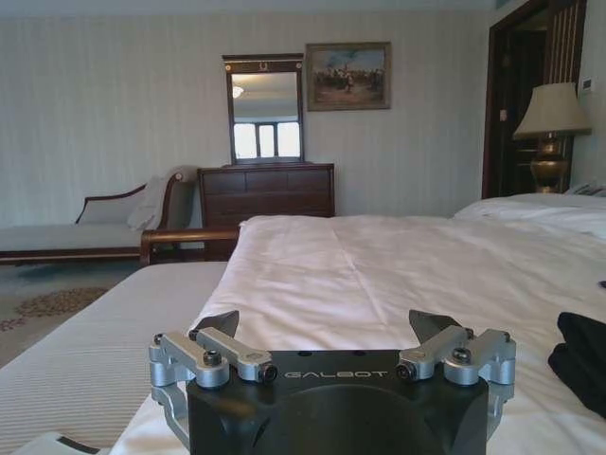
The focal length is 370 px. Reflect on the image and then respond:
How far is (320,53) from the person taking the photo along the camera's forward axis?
3.458 m

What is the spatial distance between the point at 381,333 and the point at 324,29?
3553 mm

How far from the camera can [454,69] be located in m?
3.572

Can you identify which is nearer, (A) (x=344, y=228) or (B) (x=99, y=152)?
(A) (x=344, y=228)

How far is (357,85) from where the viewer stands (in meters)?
3.528

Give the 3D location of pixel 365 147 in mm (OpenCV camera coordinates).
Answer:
(580, -830, 3640)

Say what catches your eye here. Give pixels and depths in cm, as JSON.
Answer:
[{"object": "black shirt", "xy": [579, 358], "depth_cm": 39.7}]

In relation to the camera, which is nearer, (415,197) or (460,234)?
(460,234)

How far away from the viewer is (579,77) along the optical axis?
96.80 inches

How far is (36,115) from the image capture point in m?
3.411

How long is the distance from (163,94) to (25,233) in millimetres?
1671

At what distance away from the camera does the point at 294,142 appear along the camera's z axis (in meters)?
3.567

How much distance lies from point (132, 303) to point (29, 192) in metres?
3.175

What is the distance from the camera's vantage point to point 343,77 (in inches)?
138.08

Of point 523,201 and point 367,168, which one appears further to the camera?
point 367,168

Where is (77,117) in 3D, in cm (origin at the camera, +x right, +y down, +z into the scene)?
(-211.7, -107.3, 343.6)

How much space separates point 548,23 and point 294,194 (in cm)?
226.8

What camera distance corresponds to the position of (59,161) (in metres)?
3.489
